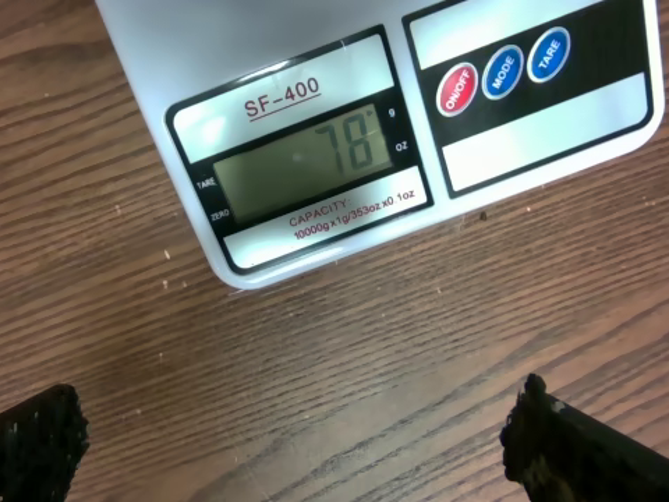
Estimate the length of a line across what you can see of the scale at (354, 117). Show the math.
Real size: about 15.2 cm
Opposite edges: (158, 144), (641, 144)
Size in the image = 641 - 158 = 483 px
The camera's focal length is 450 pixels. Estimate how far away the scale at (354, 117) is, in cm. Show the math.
Distance from the camera = focal length * real size / size in the image = 450 * 15.2 / 483 = 14.2 cm
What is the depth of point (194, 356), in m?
0.168
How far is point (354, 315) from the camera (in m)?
0.167
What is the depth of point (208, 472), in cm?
17.7
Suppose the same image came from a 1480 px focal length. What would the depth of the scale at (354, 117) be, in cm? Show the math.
Distance from the camera = focal length * real size / size in the image = 1480 * 15.2 / 483 = 46.6 cm
